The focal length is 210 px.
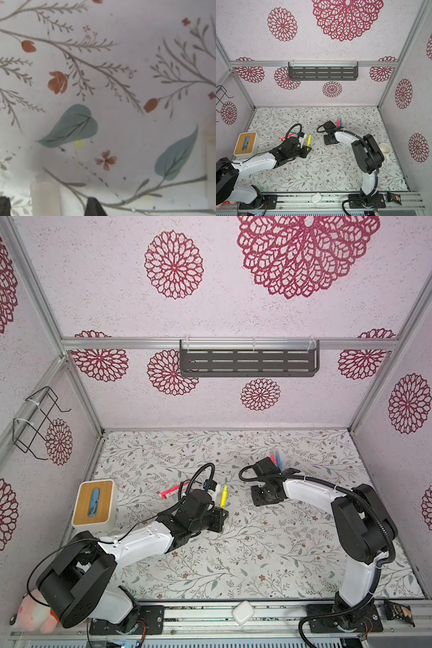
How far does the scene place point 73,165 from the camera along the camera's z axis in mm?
119

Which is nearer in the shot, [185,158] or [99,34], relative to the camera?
[99,34]

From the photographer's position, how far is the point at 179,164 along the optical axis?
5.26 inches

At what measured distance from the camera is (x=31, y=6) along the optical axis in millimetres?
100

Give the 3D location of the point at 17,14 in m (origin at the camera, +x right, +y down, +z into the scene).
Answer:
(-0.048, -0.047, 0.099)

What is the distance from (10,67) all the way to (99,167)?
0.074m

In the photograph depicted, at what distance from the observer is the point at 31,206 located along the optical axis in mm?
116

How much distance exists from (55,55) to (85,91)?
0.97 inches

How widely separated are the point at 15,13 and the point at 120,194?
112 millimetres

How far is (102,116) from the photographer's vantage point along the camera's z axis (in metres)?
0.119

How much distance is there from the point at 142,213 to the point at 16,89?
0.323 feet

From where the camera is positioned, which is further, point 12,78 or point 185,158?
point 185,158

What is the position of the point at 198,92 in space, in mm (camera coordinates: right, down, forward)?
(46, -9, 130)

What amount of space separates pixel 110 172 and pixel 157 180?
2.7 centimetres

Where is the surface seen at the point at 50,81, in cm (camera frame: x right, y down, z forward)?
(-3.2, -1.3, 10.8)

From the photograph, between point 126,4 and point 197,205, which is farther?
point 197,205

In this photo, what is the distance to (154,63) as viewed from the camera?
0.122 m

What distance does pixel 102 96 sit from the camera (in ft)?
0.384

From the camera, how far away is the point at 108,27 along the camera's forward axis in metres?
0.112

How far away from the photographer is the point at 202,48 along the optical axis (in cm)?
12.7

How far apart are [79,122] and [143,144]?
0.038 metres
